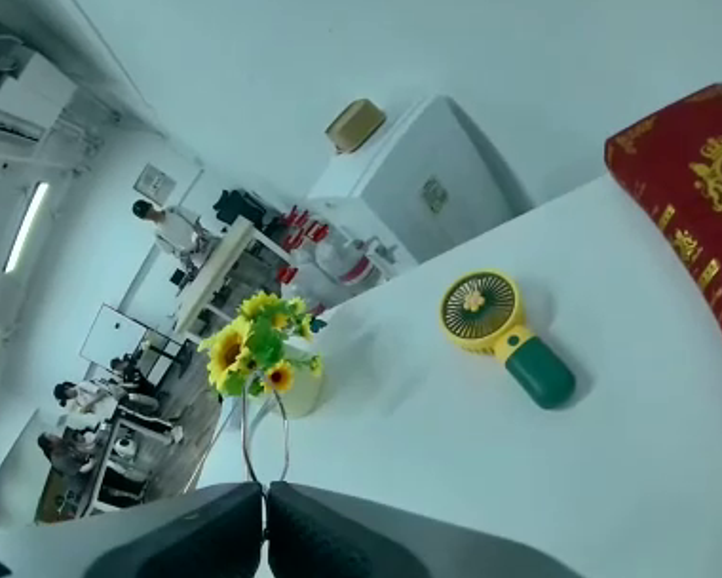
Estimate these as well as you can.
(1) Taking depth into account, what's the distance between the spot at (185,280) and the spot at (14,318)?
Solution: ~361.3cm.
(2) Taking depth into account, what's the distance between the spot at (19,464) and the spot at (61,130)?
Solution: ~591.2cm.
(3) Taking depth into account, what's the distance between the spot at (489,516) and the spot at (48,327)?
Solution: ~646.8cm.
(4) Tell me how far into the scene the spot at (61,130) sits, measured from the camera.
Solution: ~225.7cm.
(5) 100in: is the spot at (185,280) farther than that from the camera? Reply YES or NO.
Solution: YES.
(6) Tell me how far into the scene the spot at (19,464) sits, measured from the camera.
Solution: ~215.1cm.
